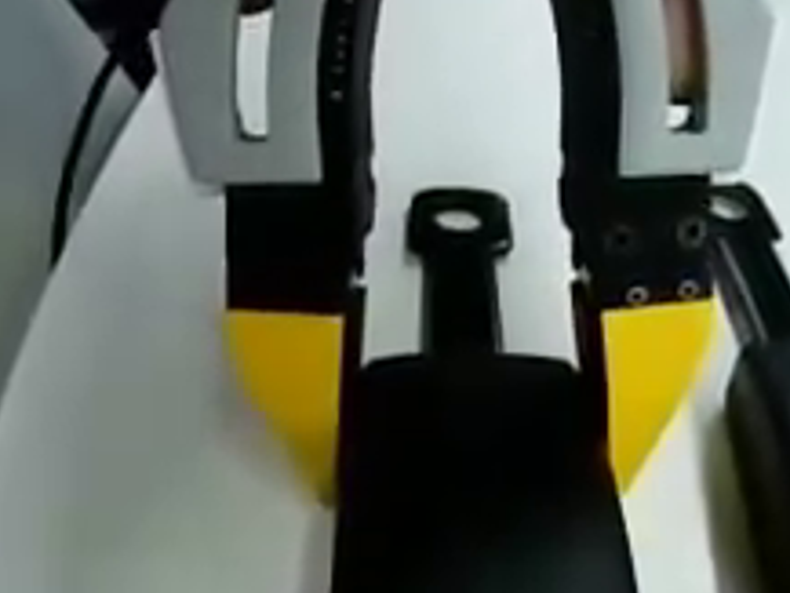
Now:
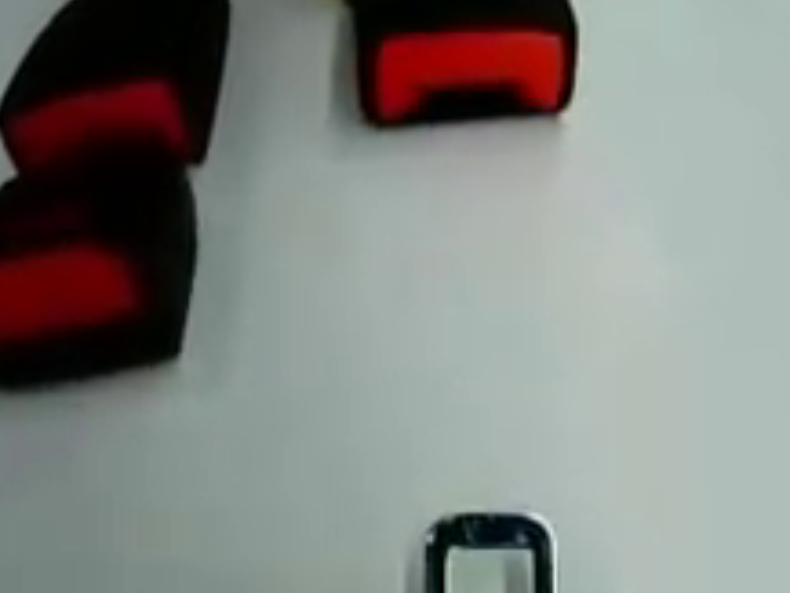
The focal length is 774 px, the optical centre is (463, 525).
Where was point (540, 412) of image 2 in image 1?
out of view
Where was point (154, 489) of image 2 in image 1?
out of view
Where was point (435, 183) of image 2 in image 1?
out of view
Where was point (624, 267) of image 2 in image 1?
out of view
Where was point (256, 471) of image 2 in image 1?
out of view
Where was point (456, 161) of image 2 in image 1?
out of view
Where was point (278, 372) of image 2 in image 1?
out of view
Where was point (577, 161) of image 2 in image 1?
out of view
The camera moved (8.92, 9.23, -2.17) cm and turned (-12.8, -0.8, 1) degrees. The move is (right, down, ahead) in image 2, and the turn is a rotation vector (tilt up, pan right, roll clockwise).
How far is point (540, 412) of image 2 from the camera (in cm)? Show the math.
Match in image 1: out of view, so can't triangulate
Depth by eye ≈ 15.4 cm
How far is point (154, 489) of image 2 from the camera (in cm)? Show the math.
Match in image 1: out of view, so can't triangulate
Depth by eye ≈ 15.0 cm
